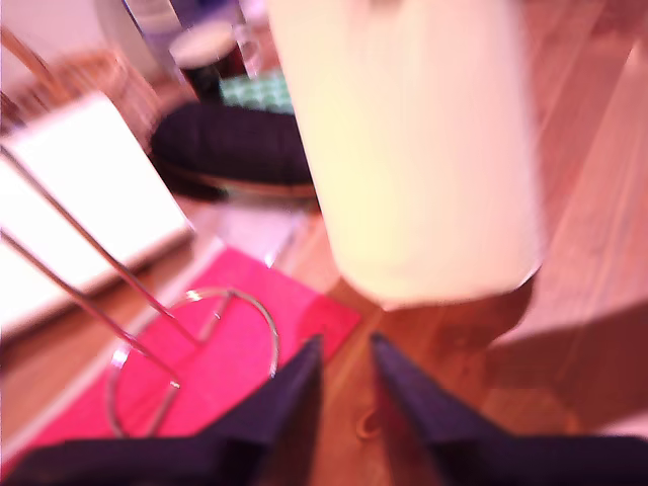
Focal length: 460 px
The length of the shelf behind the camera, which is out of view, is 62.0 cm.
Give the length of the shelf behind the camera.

62.0 cm

Estimate the true distance between the pink mat at (244, 353) and the surface at (377, 434). Answer in millimeters. Number only.

117

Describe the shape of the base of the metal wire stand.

The base of the wire stand is a round ring.

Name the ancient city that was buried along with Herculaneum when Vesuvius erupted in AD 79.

Pompeii

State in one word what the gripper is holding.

Nothing

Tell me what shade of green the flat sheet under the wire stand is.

The sheet under the wire stand isn't green; it is bright pink.

